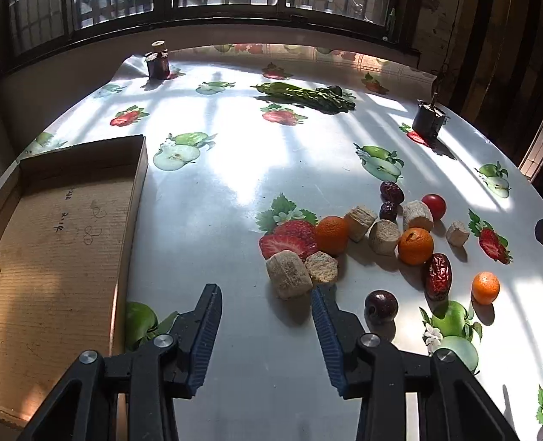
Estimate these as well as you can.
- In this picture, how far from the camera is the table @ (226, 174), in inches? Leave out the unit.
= 11.2
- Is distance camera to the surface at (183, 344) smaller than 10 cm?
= Yes.
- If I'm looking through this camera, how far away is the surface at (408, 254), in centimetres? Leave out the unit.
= 20.8
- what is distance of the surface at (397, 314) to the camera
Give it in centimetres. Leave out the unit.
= 18.5
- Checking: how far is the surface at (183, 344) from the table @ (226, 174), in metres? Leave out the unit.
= 0.230
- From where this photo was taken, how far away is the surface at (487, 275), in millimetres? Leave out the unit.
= 187
